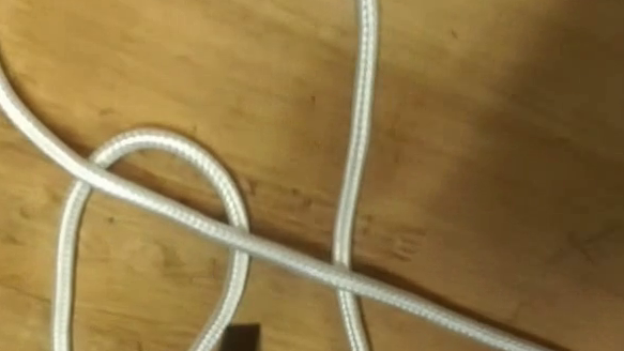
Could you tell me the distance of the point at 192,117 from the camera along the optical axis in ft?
0.770

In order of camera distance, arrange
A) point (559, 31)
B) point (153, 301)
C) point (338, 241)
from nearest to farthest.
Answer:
point (559, 31) < point (338, 241) < point (153, 301)

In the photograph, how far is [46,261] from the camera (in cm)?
25.9

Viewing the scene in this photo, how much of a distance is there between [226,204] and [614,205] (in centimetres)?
11.3

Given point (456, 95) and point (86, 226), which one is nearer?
point (456, 95)

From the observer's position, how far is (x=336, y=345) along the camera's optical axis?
25.4cm

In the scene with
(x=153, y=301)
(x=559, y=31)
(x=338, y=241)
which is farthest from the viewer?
(x=153, y=301)

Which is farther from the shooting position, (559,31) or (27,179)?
(27,179)

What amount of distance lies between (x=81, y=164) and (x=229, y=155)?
0.043 meters

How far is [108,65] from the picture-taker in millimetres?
233

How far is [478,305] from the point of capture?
24.1 centimetres

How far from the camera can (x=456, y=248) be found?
23.6 centimetres

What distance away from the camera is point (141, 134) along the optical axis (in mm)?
233

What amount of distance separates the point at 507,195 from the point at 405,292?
0.144 ft

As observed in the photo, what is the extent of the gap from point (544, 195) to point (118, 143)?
12.6 centimetres

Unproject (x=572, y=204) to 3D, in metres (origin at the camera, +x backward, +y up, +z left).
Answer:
(-0.226, -0.009, -0.075)

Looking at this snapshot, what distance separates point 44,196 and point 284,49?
3.62 inches

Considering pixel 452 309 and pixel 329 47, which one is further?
pixel 452 309

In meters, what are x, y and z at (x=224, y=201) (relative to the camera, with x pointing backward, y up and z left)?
(-0.237, -0.008, 0.026)

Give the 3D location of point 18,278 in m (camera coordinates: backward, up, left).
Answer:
(-0.264, -0.035, 0.098)

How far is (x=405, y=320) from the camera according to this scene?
247 millimetres

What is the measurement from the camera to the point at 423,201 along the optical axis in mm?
233

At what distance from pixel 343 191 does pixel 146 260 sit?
2.75 inches
